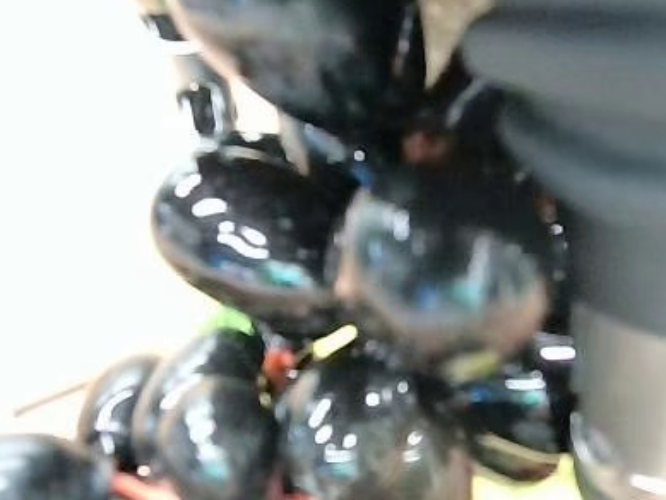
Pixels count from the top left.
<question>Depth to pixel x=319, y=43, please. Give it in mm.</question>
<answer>67 mm.</answer>
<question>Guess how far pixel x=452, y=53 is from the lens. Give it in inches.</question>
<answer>3.3 in.</answer>
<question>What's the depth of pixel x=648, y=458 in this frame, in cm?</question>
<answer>6.6 cm.</answer>
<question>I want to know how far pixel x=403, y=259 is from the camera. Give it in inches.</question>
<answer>2.6 in.</answer>
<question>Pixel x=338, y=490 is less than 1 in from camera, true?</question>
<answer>No.</answer>
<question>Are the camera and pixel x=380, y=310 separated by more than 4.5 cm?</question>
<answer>Yes.</answer>
